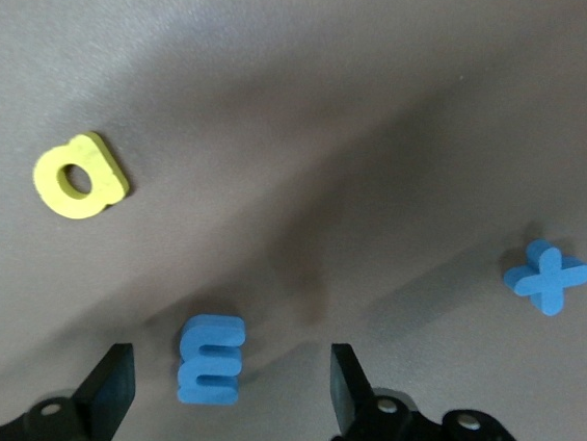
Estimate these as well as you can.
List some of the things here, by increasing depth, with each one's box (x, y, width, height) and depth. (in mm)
1. yellow foam letter a: [33, 132, 96, 87], 126 mm
2. blue foam letter x: [504, 239, 83, 77], 150 mm

